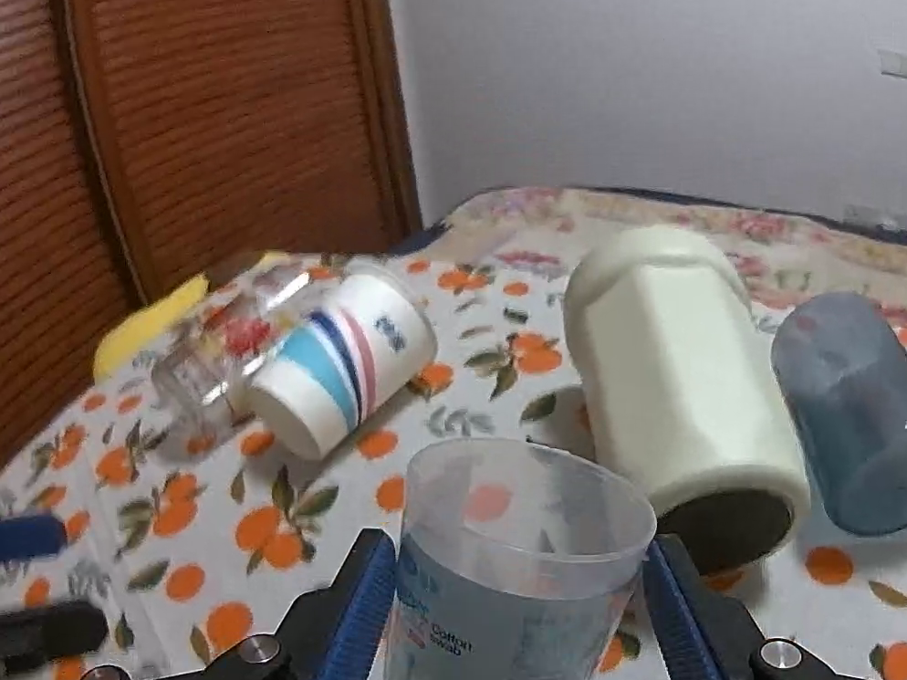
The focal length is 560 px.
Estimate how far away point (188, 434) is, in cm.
28.6
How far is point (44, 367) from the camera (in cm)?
60.0
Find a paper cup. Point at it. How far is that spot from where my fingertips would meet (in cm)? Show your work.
Where the fingertips would meet: pixel (523, 552), depth ≈ 12.9 cm
Paper cup: pixel (368, 338), depth ≈ 26.2 cm
Ahead = object depth - fingertip depth = 26.2 - 12.9 = 13.3 cm
Right of the fingertips ≈ -7.3 cm
Down from the fingertips ≈ -6.5 cm
Straight-line distance = √(ahead² + right² + down²) = √(13.3² + (-7.3)² + (-6.5)²) = 16.5 cm
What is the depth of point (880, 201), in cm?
168.9
